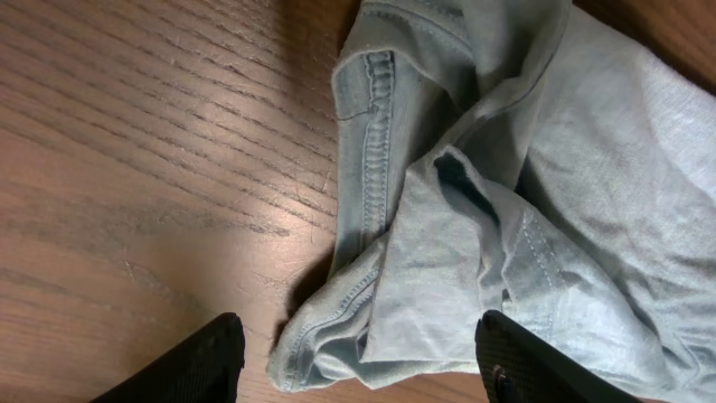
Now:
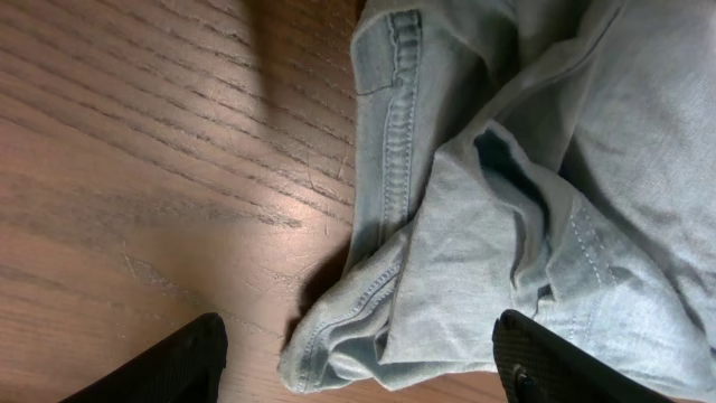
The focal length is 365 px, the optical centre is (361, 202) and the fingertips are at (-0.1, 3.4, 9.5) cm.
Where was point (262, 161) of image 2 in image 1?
[254, 176]
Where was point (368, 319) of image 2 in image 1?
[350, 321]
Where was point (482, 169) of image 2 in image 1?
[441, 186]
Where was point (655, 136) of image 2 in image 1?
[596, 157]
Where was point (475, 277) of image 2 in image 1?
[445, 281]
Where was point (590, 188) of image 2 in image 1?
[543, 202]
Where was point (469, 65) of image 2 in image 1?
[436, 94]
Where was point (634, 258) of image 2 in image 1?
[582, 263]
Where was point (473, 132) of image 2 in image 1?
[434, 155]
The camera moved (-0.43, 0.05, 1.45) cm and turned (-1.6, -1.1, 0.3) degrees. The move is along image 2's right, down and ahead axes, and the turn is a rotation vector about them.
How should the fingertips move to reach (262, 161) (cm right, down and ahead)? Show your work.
Match in image 1: (254, 176)
Lens distortion: small
Without the rotation = (254, 176) rotated by (1.6, 1.1, -0.3) degrees = (261, 166)
Parallax in y = 166 − 161 = 5 px, too small to triangulate
Depth ≈ 12.7 cm
Right of the camera = (x − centre x) × depth / focal length = (262 − 361) × 12.7 / 365 = -3.4 cm
Down from the camera = (y − centre y) × depth / focal length = (161 − 202) × 12.7 / 365 = -1.4 cm
Offset = (right, down, depth) − fingertips = (-3.4, -1.4, 12.7) − (-0.1, 3.4, 9.5) = (-3.3, -4.8, 3.2) cm
If I closed now, would that point be between the fingertips? no
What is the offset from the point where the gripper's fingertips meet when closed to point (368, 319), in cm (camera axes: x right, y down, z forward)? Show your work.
Match in image 1: (350, 321)
Lens distortion: small
Without the rotation = (350, 321) rotated by (1.6, 1.1, -0.3) degrees = (358, 310)
Parallax in x = 358 − 368 = -10 px
Pixels from centre = 358 − 361 = -3 px
Depth = (focal length × move right − pixels from centre × move ahead) / parallax = (365 × (-0.43) − (-3) × 1.45) / (-10) = (-156.95 − (-4.35)) / (-10) = -152.6 / (-10) = 15.3 cm
Right of the camera = (x − centre x) × depth / focal length = (368 − 361) × 15.3 / 365 = 0.3 cm
Down from the camera = (y − centre y) × depth / focal length = (319 − 202) × 15.3 / 365 = 4.9 cm
Offset = (right, down, depth) − fingertips = (0.3, 4.9, 15.3) − (-0.1, 3.4, 9.5) = (0.4, 1.5, 5.8) cm
If I closed now, would that point be between the fingertips? no
